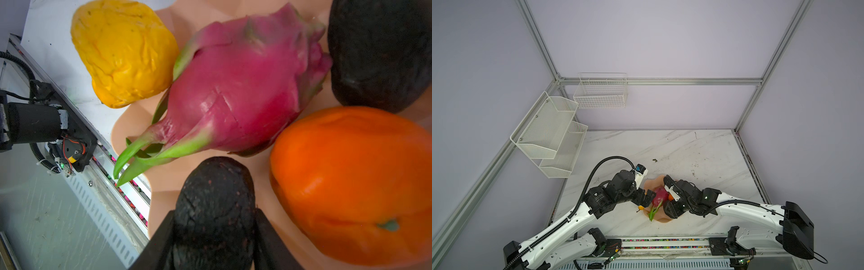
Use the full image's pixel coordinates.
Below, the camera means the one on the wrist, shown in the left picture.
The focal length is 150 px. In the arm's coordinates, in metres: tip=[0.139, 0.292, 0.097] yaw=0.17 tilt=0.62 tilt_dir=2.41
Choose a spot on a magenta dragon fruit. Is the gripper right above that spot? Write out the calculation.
Magenta dragon fruit: pixel (240, 93)
Where the gripper would land: (211, 217)
Gap right in the picture ≈ 0.020 m
Gap up in the picture ≈ 0.069 m
Picture right, in the arm's axes = (cos(yaw), sin(yaw)) = (cos(0.17), sin(0.17)) = (0.986, 0.169)
Picture up, in the arm's axes = (-sin(yaw), cos(yaw)) = (-0.169, 0.986)
Move = gap right × picture right + gap up × picture up = 0.020 × (0.986, 0.169) + 0.069 × (-0.169, 0.986) = (0.008, 0.071) m
New position = tip + move = (0.139, 0.292) + (0.008, 0.071) = (0.147, 0.363) m
Length of the move = √(0.008² + 0.071²) = 0.071 m
Lined up (within 0.02 m)? 0.071 ≥ 0.02, so no
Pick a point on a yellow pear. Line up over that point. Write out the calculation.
Yellow pear: pixel (124, 51)
Where the gripper would land: (211, 217)
Gap right in the picture ≈ -0.043 m
Gap up in the picture ≈ 0.094 m
Picture right, in the arm's axes = (cos(yaw), sin(yaw)) = (cos(0.17), sin(0.17)) = (0.986, 0.169)
Picture up, in the arm's axes = (-sin(yaw), cos(yaw)) = (-0.169, 0.986)
Move = gap right × picture right + gap up × picture up = -0.043 × (0.986, 0.169) + 0.094 × (-0.169, 0.986) = (-0.058, 0.085) m
New position = tip + move = (0.139, 0.292) + (-0.058, 0.085) = (0.081, 0.377) m
Length of the move = √((-0.058)² + 0.085²) = 0.103 m
Lined up already (within 0.02 m)? 0.103 ≥ 0.02, so no
